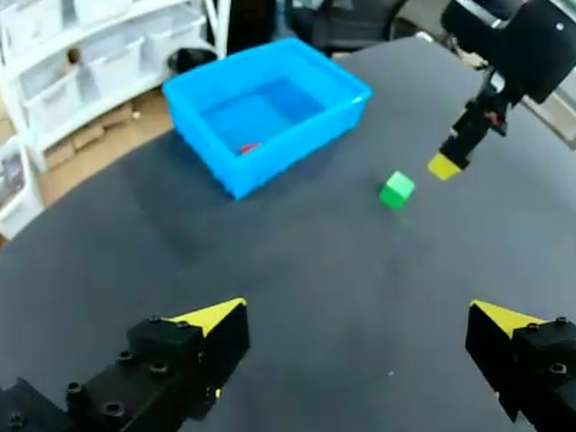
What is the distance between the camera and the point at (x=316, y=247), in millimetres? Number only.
325

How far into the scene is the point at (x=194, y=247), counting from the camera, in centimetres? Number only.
30.8

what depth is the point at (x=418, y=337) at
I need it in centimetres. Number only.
28.1

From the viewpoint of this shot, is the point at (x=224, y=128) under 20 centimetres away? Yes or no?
no

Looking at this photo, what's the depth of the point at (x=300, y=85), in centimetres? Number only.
46.2

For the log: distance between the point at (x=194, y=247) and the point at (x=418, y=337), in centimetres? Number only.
25.2

